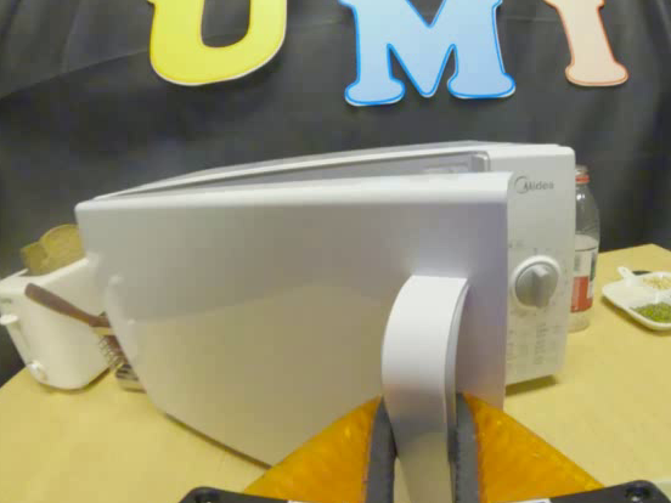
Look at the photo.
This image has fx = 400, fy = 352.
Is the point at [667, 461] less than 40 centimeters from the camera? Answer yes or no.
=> yes
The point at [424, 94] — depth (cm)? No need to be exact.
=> around 71 centimeters
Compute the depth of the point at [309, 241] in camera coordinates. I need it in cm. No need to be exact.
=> around 14 centimeters
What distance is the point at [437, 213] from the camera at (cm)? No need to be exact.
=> around 12 centimeters
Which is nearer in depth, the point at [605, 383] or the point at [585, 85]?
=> the point at [605, 383]
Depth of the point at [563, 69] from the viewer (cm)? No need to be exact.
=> around 67 centimeters
